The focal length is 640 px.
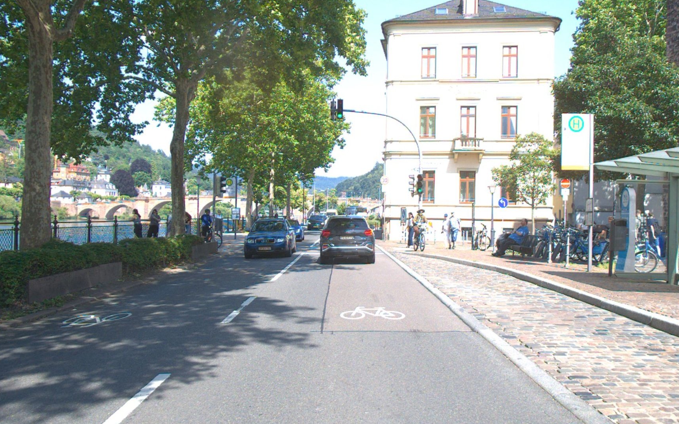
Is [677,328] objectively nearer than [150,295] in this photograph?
Yes

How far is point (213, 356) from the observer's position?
23.2 ft

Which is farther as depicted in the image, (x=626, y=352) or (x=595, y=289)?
(x=595, y=289)

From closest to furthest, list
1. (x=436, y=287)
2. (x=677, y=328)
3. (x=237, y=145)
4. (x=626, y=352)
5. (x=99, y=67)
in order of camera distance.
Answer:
(x=626, y=352), (x=677, y=328), (x=436, y=287), (x=99, y=67), (x=237, y=145)

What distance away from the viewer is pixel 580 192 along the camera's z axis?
63759mm

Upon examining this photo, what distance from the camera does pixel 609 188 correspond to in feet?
209

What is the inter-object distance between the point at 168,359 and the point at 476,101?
37973mm

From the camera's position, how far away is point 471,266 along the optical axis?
18226 mm

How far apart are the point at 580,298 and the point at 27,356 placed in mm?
8798

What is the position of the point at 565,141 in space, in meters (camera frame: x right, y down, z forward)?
(5.69, -1.69, 15.90)

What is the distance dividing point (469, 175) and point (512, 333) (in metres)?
35.3

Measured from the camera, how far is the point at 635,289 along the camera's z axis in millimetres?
11582

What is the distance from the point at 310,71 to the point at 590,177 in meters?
12.1

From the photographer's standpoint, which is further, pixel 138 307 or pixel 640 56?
pixel 640 56

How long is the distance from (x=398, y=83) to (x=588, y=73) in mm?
26779

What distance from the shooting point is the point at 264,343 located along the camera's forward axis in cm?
766

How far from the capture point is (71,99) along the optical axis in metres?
24.8

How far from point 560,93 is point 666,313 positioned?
33.8 feet

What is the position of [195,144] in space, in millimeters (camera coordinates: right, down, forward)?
(-10871, -4863, 48451)

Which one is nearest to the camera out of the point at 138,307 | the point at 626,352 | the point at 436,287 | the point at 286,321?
the point at 626,352

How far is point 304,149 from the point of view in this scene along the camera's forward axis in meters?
51.9

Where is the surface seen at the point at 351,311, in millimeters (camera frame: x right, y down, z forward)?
(199, 1512, 10188)

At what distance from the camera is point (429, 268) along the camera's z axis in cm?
1778
